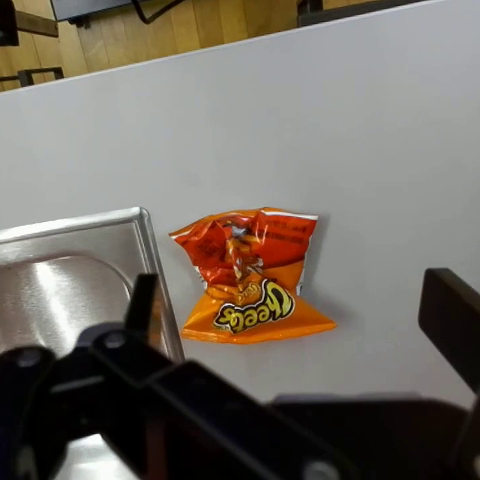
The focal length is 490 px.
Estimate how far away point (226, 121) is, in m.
0.377
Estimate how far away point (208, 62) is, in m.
0.363
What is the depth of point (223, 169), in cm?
39.0
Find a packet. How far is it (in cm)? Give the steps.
Pixel: (243, 245)
Edges: (244, 210), (260, 341)
Size in pixels = √((260 - 244)² + (341 - 210)²) = 132 px
Actual size ≈ 10.6 cm
Depth = focal length · actual size / size in pixels = 490 · 10.6 / 132 = 39.3 cm
